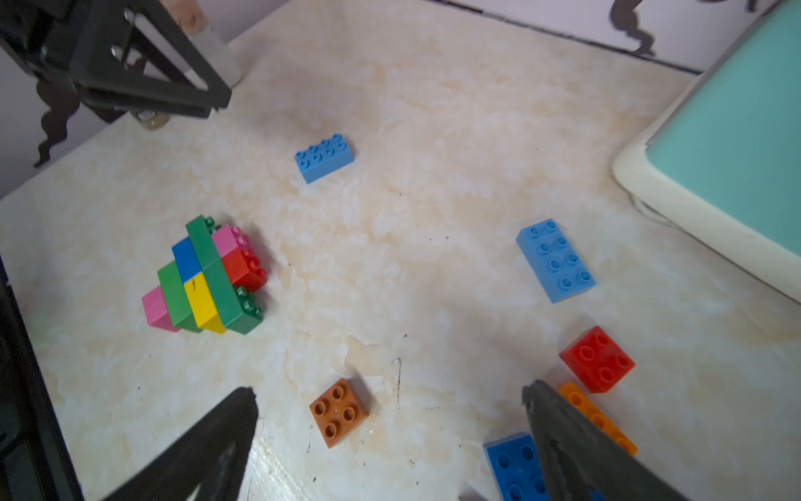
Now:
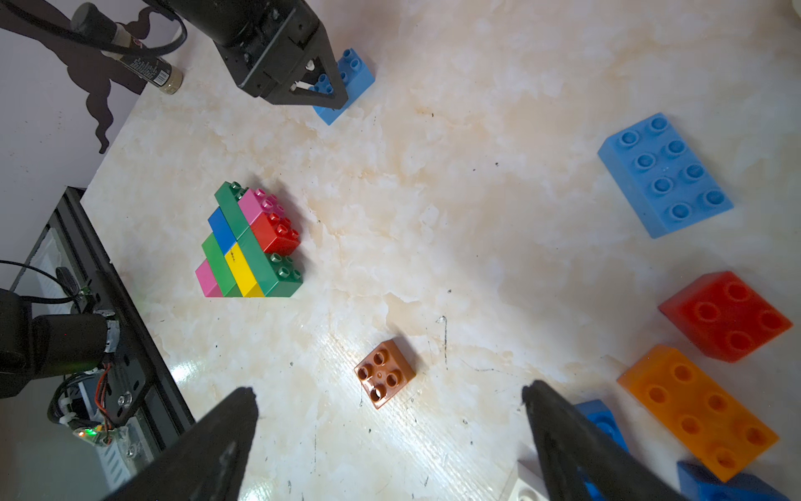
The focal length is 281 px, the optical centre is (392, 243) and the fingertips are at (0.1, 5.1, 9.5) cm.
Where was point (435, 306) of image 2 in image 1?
[391, 348]
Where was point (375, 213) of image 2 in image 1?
[345, 264]
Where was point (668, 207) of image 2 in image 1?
[559, 279]
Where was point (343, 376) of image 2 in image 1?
[293, 419]
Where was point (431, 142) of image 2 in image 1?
[397, 213]
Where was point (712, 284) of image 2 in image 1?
[589, 334]
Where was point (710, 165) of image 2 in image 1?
[581, 257]
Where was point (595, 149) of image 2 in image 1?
[514, 237]
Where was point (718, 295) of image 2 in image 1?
[592, 342]
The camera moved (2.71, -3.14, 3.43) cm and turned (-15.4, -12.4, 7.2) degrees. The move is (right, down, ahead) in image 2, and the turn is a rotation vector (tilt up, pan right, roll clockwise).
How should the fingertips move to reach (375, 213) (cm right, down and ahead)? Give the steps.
Same point in image 1: (345, 264)
Lens distortion: small
With the camera's turn undone = (345, 264) rotated by (15.4, 12.4, -7.2) degrees = (404, 190)
Shift in x = 404 - 375 = 29 px
Pixels from centre = 404 - 392 = 12 px
Depth = (focal length × move right - pixels from centre × move ahead) / shift = (281 × 2.71 - 12 × 3.43) / 29 = (761.51 - 41.16) / 29 = 720.35 / 29 = 24.8 cm
Right of the camera ≈ -1.5 cm
Down from the camera ≈ -2.4 cm
From the fingertips = (right, down, depth) - fingertips = (-1.5, -2.4, 24.8) - (0.1, 5.1, 9.5) = (-1.6, -7.5, 15.3) cm
If I closed now, would that point be between the fingertips? no
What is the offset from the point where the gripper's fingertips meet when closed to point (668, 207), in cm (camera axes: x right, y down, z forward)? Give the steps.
Same point in image 1: (559, 279)
Lens distortion: small, but non-square pixels can throw off triangulation
Estimated depth ≈ 16.1 cm
Right of the camera ≈ 15.9 cm
Down from the camera ≈ -1.9 cm
From the fingertips = (right, down, depth) - fingertips = (15.9, -1.9, 16.1) - (0.1, 5.1, 9.5) = (15.8, -7.0, 6.6) cm
If I closed now, would that point be between the fingertips? no
